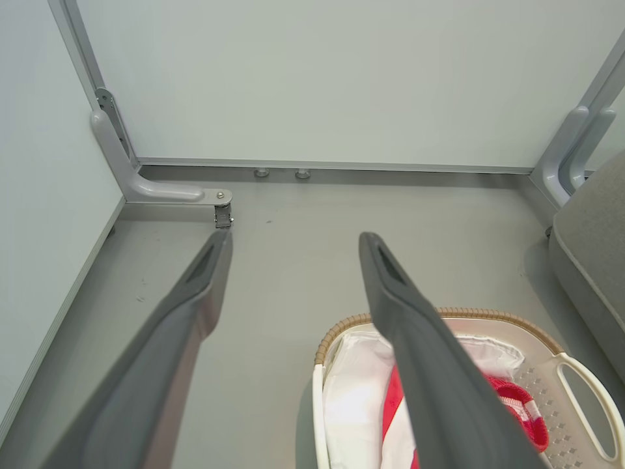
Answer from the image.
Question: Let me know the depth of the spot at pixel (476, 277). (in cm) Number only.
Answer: 63

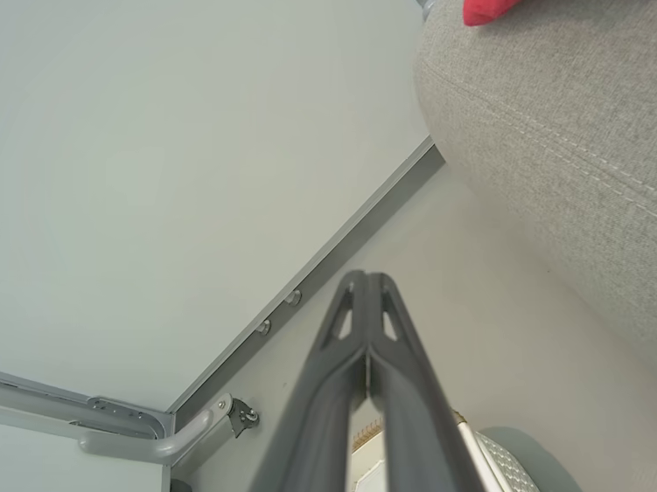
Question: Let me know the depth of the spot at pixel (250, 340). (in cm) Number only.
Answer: 99

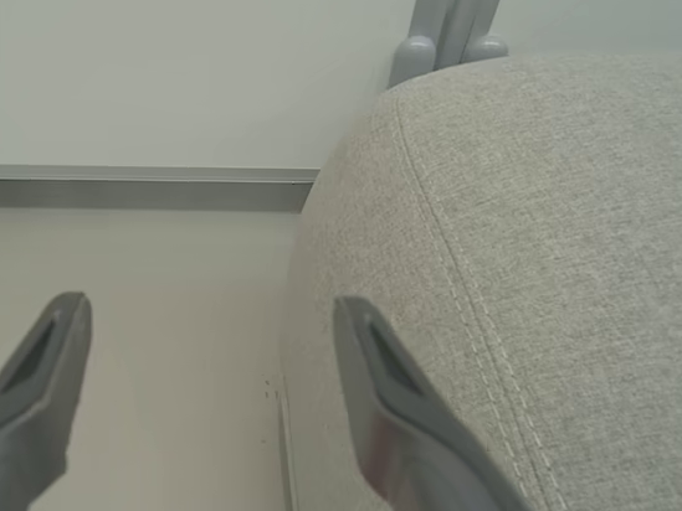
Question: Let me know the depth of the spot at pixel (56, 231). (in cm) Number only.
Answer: 67

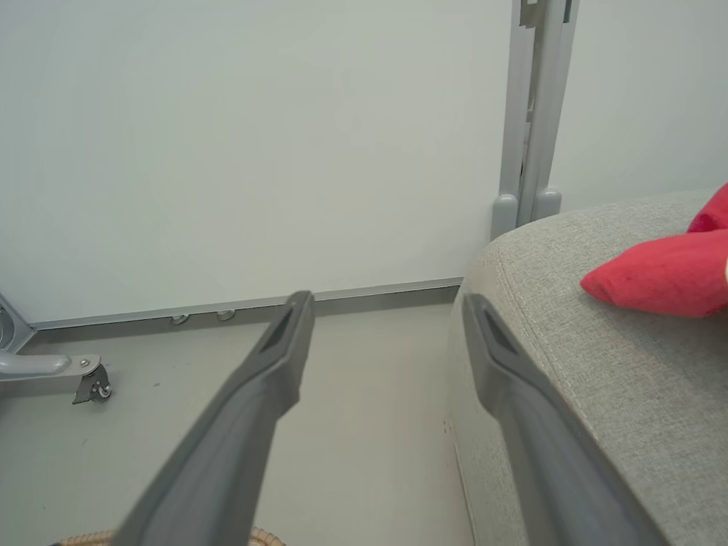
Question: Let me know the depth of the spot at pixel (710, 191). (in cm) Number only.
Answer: 31

